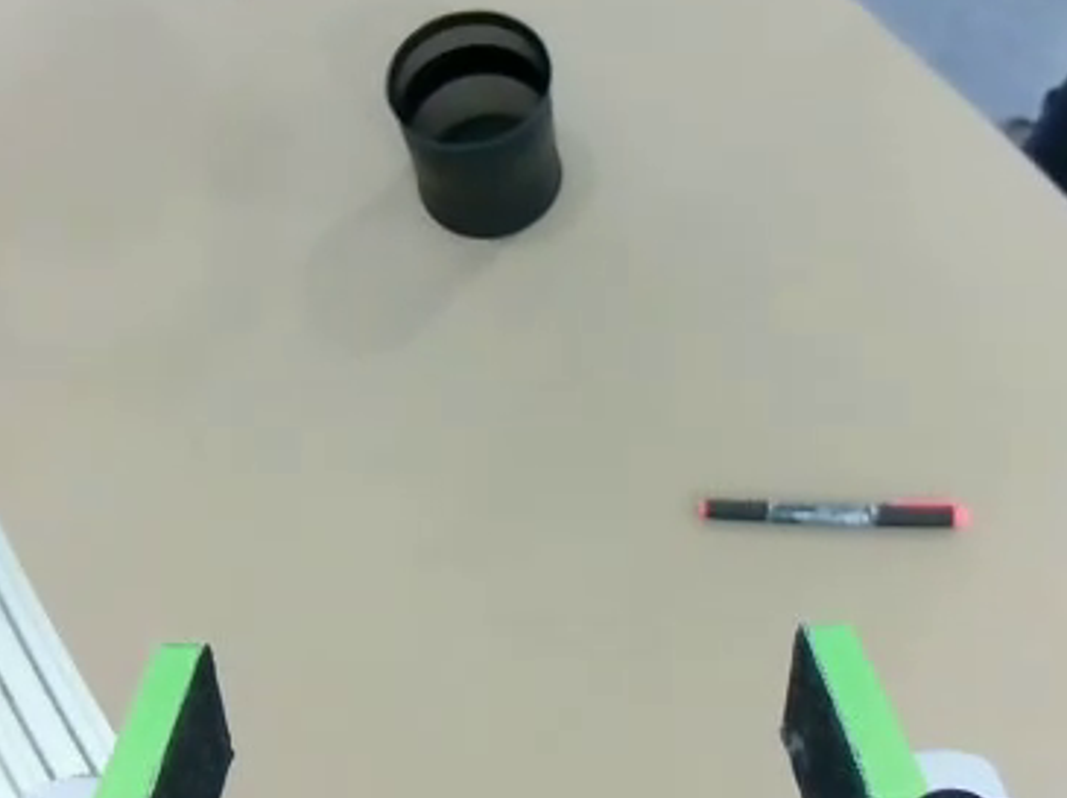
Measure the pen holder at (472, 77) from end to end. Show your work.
Actual size ≈ 12.0 cm
Edges: (463, 12), (482, 236)
Size in pixels = √((482 - 463)² + (236 - 12)²) = 225 px
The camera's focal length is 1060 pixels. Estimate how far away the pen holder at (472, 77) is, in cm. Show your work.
Distance = focal length × actual size / size in pixels = 1060 × 12.0 / 225 = 56.5 cm
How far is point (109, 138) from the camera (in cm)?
63.8
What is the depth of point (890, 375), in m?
0.529
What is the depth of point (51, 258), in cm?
61.3
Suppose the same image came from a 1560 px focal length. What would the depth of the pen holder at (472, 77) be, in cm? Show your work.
Distance = focal length × actual size / size in pixels = 1560 × 12.0 / 225 = 83.2 cm
